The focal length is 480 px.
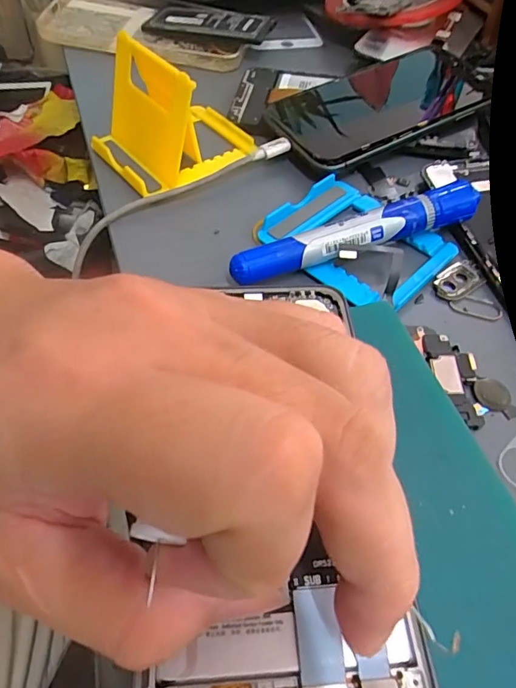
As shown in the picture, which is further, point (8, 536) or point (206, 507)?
point (8, 536)

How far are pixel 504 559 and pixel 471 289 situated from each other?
0.433 feet

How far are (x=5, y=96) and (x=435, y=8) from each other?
1174mm

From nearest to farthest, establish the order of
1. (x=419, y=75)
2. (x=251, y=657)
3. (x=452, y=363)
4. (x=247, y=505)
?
(x=247, y=505)
(x=251, y=657)
(x=452, y=363)
(x=419, y=75)

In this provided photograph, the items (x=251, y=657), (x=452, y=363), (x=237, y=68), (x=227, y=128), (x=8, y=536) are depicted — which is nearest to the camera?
(x=8, y=536)

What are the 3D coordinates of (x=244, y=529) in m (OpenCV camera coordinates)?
(-0.002, 0.027, 0.070)

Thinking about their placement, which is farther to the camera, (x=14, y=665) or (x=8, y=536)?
(x=14, y=665)

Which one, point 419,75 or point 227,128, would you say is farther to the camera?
point 419,75

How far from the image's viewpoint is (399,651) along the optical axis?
0.128m

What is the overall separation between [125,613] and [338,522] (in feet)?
0.162

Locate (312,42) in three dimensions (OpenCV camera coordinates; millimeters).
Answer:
(44, -246, 394)

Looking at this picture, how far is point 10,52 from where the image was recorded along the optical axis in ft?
5.510

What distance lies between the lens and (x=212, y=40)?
368mm

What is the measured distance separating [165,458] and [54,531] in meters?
0.057

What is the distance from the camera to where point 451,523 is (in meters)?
0.156

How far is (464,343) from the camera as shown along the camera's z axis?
219mm

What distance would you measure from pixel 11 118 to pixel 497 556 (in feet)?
3.313

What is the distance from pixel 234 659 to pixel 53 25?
1.454 feet

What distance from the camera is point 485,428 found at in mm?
194

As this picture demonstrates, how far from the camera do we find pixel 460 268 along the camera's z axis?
0.801 ft

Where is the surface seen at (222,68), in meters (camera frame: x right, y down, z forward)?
(-0.027, -0.208, 0.366)

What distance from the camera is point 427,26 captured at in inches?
14.73

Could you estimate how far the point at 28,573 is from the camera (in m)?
0.105
